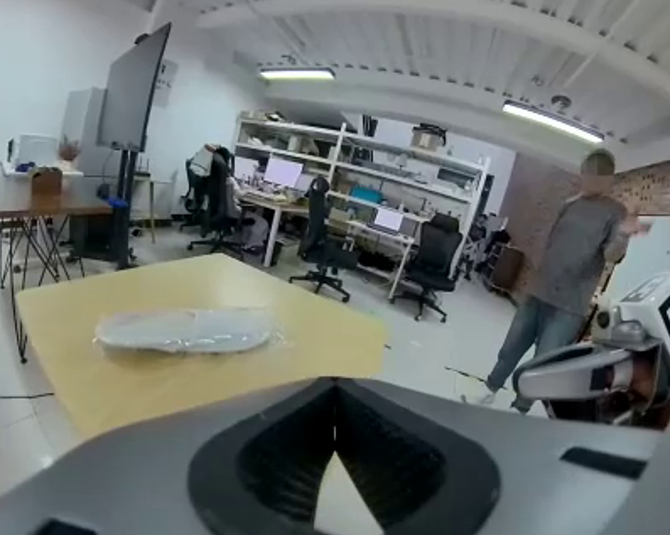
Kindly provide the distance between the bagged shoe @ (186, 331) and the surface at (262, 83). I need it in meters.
I get 5.05 m.
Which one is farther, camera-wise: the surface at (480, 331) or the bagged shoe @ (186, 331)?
The surface at (480, 331) is farther.
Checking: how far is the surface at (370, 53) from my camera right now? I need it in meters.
Estimated at 2.62 m.
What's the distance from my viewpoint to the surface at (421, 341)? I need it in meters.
Estimated at 2.22 m.
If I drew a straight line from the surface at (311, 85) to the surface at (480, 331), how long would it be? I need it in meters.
It comes to 4.54 m.
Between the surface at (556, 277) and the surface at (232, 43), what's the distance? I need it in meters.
Around 4.69 m, point to point.
